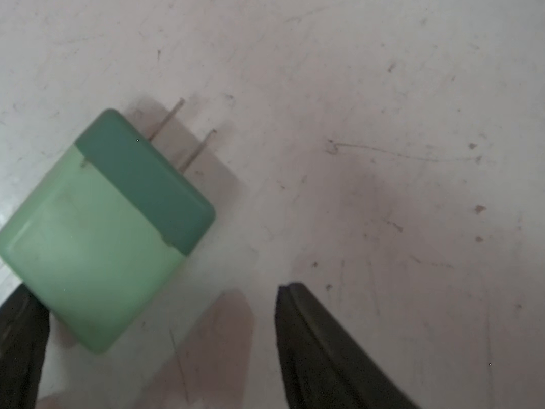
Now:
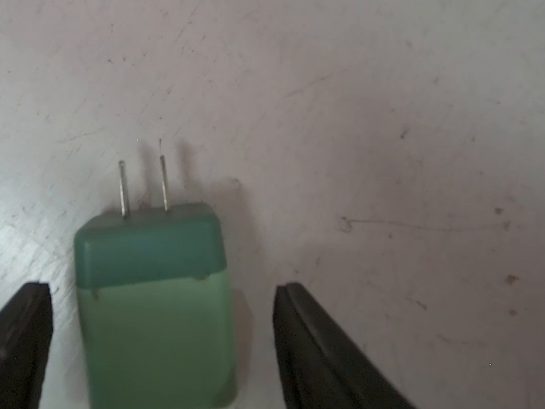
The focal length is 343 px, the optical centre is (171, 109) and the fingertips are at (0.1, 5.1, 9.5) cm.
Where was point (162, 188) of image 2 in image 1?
[161, 110]
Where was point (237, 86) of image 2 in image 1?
[238, 8]
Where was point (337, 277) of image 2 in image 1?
[320, 195]
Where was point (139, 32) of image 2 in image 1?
out of view
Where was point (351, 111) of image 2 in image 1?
[345, 42]
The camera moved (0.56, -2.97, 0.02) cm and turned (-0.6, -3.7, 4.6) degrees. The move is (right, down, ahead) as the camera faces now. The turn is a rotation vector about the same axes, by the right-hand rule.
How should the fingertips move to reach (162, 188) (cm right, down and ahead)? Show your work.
Same point in image 1: (161, 110)
Lens distortion: small
Without the rotation = (161, 110) rotated by (0.6, 3.7, -4.6) degrees = (183, 106)
Parallax in y = 106 - 188 = -82 px
Pixels from centre = 106 - 109 = -3 px
Depth = (focal length * move down - pixels from centre * move ahead) / parallax = (343 * (-2.97) - (-3) * 0.02) / (-82) = (-1018.71 - (-0.06)) / (-82) = -1018.65 / (-82) = 12.4 cm
Right of the camera ≈ -0.3 cm
Down from the camera ≈ 2.7 cm
Offset = (right, down, depth) - fingertips = (-0.3, 2.7, 12.4) - (0.1, 5.1, 9.5) = (-0.4, -2.4, 2.9) cm
Between the fingers? no
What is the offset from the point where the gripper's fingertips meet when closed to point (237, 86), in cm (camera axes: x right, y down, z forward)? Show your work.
Same point in image 1: (238, 8)
Lens distortion: small
Without the rotation = (238, 8) rotated by (0.6, 3.7, -4.6) degrees = (253, -3)
Parallax in y = -3 - 86 = -89 px
Pixels from centre = -3 - 109 = -112 px
Depth = (focal length * move down - pixels from centre * move ahead) / parallax = (343 * (-2.97) - (-112) * 0.02) / (-89) = (-1018.71 - (-2.24)) / (-89) = -1016.47 / (-89) = 11.4 cm
Right of the camera = (x - centre x) * depth / focal length = (237 - 171) * 11.4 / 343 = 2.2 cm
Down from the camera = (y - centre y) * depth / focal length = (86 - 109) * 11.4 / 343 = -0.8 cm
Offset = (right, down, depth) - fingertips = (2.2, -0.8, 11.4) - (0.1, 5.1, 9.5) = (2.1, -5.9, 1.9) cm
Between the fingers? no
